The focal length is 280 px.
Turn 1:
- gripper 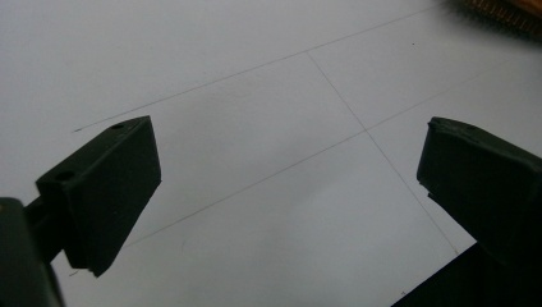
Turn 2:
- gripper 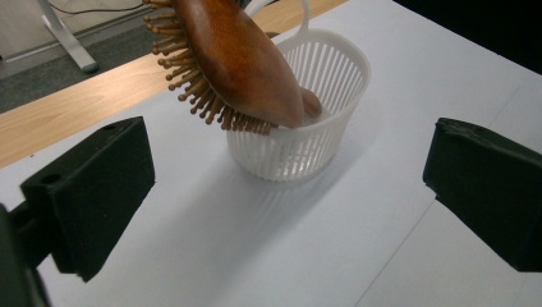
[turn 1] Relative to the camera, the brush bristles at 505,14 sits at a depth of 27.7 centimeters.
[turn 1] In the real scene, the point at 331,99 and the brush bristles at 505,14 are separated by 21.2 centimeters, point to point.
